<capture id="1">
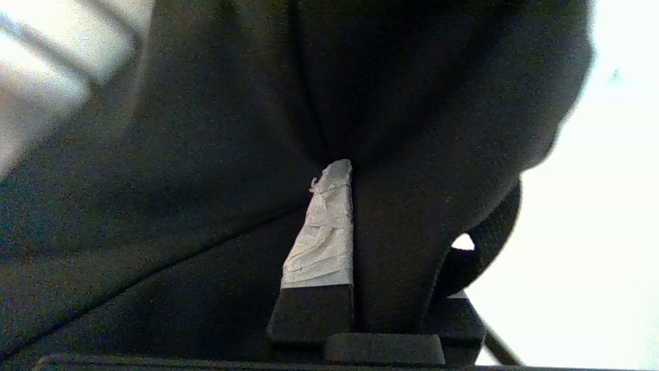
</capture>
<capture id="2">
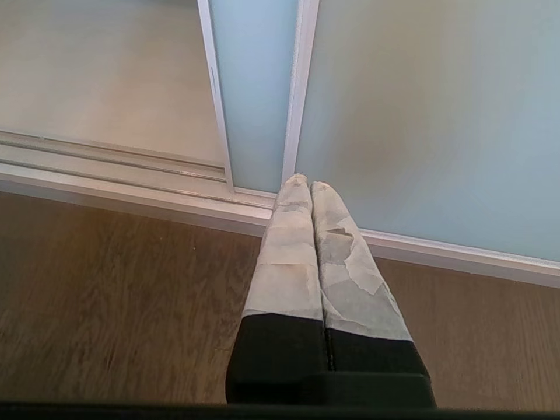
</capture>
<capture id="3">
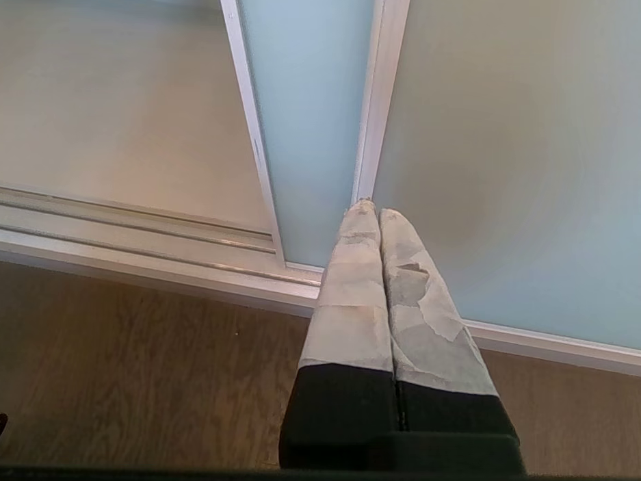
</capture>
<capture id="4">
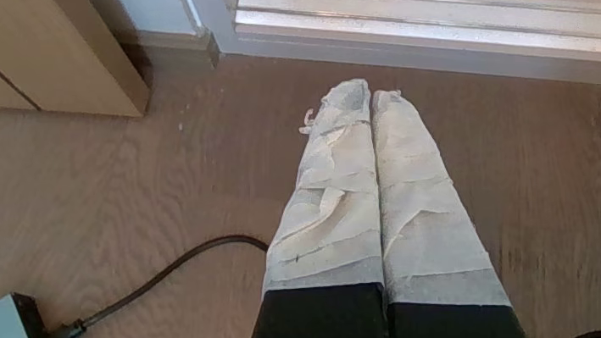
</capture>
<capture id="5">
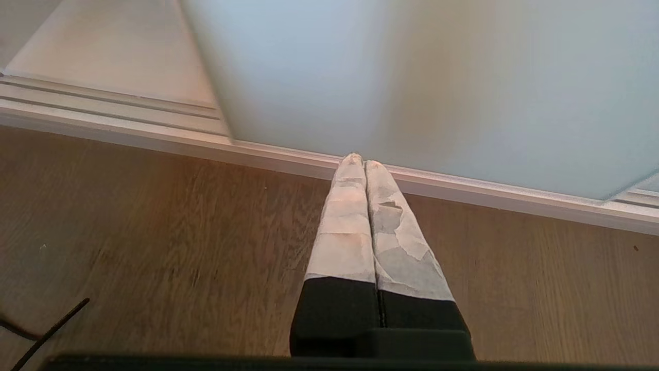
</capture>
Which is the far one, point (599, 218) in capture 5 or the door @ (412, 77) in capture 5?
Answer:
Point (599, 218) in capture 5
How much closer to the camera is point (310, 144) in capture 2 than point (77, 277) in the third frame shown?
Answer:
26.9 centimeters
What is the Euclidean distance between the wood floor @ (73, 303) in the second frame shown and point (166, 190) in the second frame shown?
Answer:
26.6 centimeters
